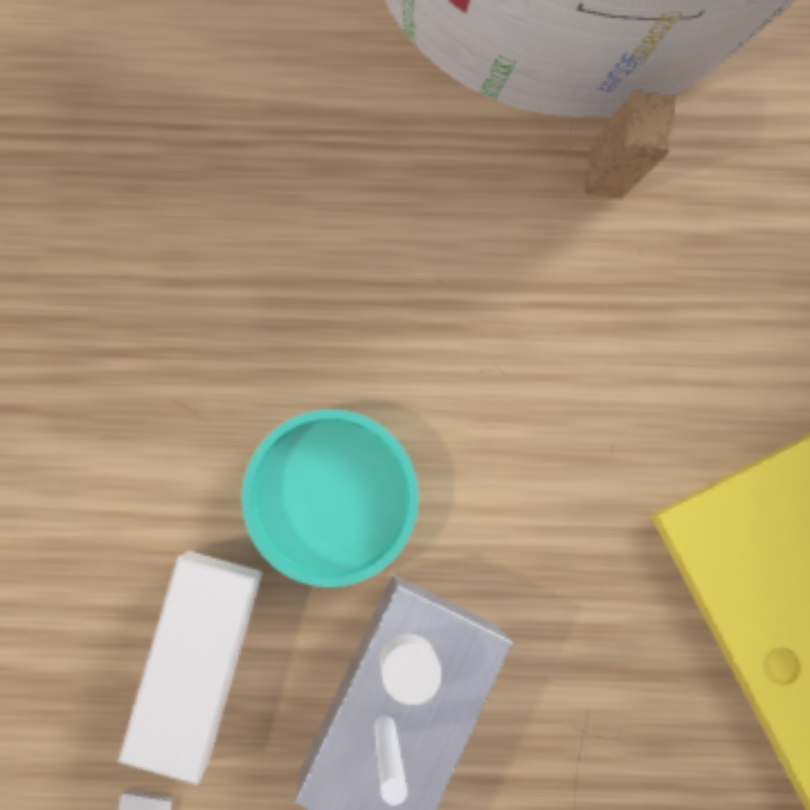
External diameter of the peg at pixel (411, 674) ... 0.8 inches
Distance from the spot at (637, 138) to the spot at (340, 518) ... 7.3 inches
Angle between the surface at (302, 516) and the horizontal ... 0°
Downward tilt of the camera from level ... 84°
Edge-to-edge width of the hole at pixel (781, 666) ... 0.6 inches
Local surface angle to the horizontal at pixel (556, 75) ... 85°
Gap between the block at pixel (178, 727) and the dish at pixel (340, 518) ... 0.3 inches
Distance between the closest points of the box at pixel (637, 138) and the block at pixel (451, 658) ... 7.2 inches
